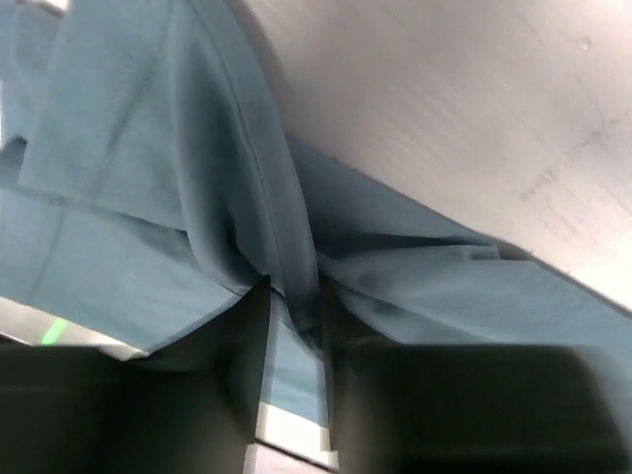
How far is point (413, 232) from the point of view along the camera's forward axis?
0.460 feet

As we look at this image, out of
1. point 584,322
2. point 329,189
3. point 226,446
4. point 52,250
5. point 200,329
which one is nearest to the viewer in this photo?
point 226,446

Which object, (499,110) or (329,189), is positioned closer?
(499,110)

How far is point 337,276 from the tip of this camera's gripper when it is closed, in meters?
0.019

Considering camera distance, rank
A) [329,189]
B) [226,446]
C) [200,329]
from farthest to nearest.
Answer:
[329,189] > [200,329] > [226,446]

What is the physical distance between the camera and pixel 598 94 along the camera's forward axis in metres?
0.097

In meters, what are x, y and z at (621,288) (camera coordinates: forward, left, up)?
(0.143, -0.117, -0.018)

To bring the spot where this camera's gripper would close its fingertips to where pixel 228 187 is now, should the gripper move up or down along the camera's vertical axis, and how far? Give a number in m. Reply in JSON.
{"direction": "up", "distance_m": 0.036}

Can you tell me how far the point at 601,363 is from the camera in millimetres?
176

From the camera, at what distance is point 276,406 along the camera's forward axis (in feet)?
0.948

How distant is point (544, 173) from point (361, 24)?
0.070 meters

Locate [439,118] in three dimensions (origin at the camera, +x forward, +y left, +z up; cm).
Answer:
(11.1, -3.8, 3.5)

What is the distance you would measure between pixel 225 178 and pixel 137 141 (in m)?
0.032

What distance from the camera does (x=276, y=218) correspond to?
0.466 feet

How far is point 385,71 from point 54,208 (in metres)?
0.159

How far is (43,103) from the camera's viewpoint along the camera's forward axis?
4.98 inches

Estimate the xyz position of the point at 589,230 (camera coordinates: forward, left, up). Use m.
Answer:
(0.128, -0.093, 0.003)

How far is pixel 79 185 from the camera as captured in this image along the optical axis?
144mm

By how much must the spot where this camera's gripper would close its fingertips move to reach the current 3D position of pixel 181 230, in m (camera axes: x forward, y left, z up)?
(0.015, 0.049, 0.021)

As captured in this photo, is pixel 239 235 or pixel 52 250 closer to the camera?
pixel 239 235

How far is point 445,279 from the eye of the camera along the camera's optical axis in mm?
151

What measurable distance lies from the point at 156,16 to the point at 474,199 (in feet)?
0.358

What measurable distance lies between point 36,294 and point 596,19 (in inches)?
11.09

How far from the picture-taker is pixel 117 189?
0.145 m

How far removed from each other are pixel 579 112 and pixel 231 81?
3.73 inches

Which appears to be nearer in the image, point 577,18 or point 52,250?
point 577,18

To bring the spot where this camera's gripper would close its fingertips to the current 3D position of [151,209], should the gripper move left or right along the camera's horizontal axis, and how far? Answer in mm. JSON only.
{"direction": "left", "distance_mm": 57}
